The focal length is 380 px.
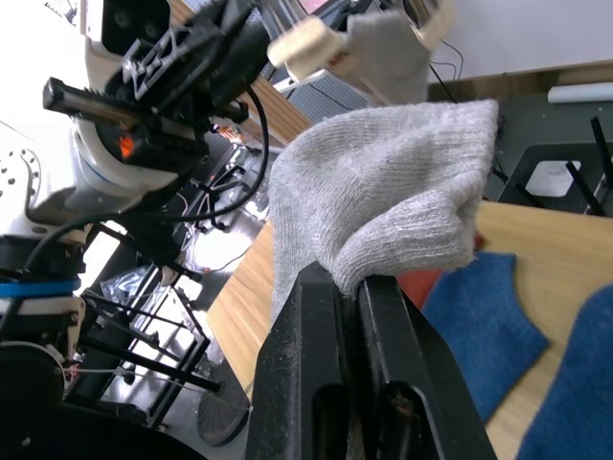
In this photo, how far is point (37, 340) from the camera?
24.6cm

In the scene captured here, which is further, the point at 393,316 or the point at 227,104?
the point at 227,104

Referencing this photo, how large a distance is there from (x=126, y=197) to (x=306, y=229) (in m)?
0.169

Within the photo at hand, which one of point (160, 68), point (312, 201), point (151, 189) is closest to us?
point (312, 201)

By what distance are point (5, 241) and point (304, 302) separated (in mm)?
247

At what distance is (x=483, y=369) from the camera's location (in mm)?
255

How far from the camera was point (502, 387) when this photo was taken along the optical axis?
0.241 meters

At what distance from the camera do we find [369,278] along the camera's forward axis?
0.075 m

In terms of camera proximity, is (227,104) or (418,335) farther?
(227,104)

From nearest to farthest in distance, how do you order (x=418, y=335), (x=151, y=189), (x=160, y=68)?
1. (x=418, y=335)
2. (x=160, y=68)
3. (x=151, y=189)

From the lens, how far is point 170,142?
195 mm

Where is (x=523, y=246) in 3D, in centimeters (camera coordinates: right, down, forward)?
(16.5, 1.5, 28.3)

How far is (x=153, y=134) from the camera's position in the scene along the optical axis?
188 millimetres

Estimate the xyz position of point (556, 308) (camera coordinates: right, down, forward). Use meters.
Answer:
(0.164, 0.054, 0.243)

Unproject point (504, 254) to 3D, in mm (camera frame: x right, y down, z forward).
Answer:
(153, 22, 288)

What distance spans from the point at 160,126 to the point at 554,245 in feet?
0.892

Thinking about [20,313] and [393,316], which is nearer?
[393,316]

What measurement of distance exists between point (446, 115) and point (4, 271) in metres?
0.267

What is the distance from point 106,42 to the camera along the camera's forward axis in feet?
0.632

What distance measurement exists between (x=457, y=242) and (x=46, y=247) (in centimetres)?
25.8

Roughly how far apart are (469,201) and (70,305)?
0.272 m

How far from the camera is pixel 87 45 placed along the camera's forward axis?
19.1cm

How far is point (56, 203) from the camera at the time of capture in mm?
226
